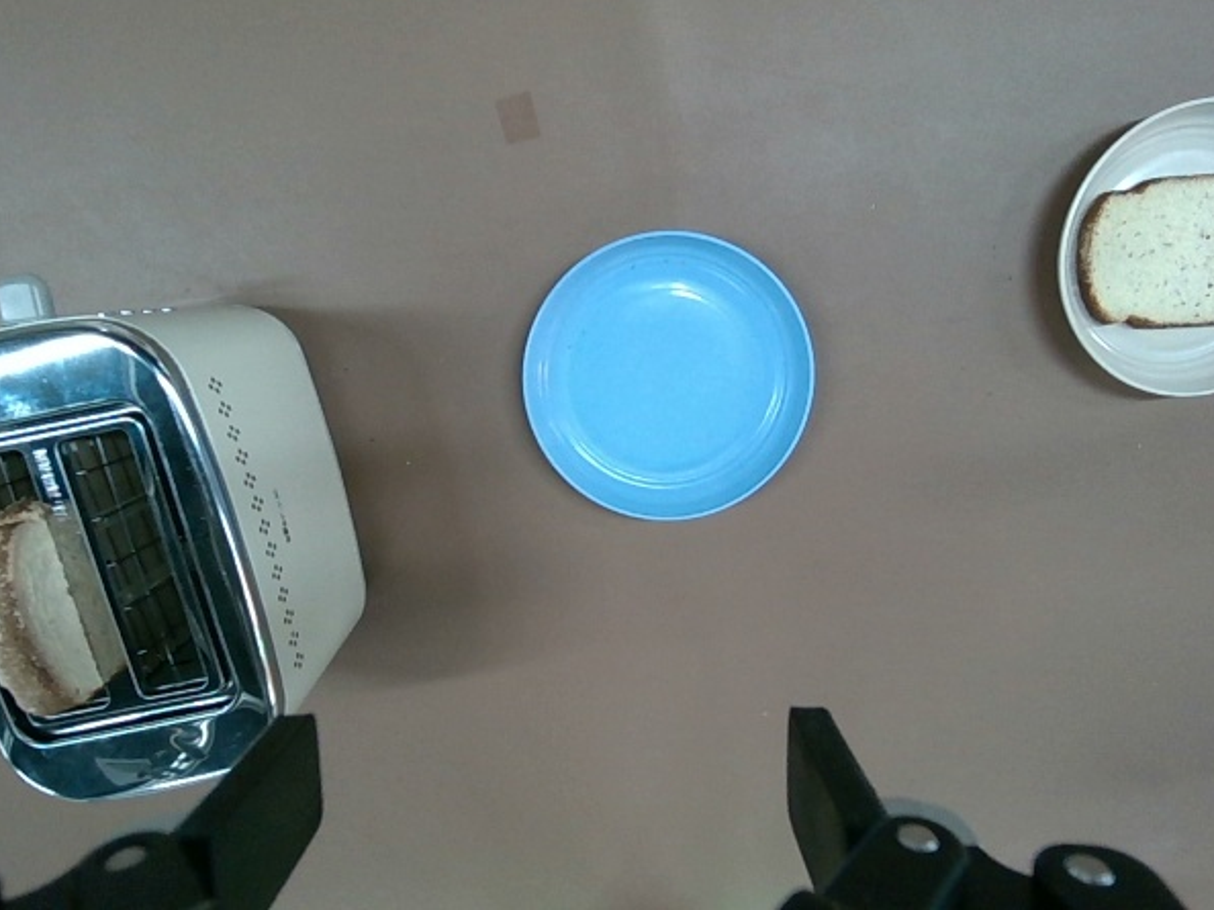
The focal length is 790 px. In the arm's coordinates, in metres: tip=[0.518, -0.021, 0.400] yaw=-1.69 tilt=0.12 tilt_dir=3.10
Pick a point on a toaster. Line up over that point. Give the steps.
Toaster: at (168, 430)
Going straight down, the gripper lands at: (589, 401)
Offset right in the picture: about -0.201 m
Offset up in the picture: about 0.019 m (as if seen from straight overhead; perspective puts the point's pixel below the landing spot)
Picture right, in the arm's axes = (cos(yaw), sin(yaw)) = (cos(-1.69), sin(-1.69)) = (-0.119, -0.993)
Picture up, in the arm's axes = (-sin(yaw), cos(yaw)) = (0.993, -0.119)
Move = offset right * picture right + offset up * picture up = -0.201 * (-0.119, -0.993) + 0.019 * (0.993, -0.119) = (0.043, 0.197) m
Target = tip + move = (0.518, -0.021) + (0.043, 0.197) = (0.561, 0.176) m
Distance to move = sqrt(0.043^2 + 0.197^2) = 0.202 m
Lined up before moving (within 0.02 m)? 0.202 >= 0.02, so no
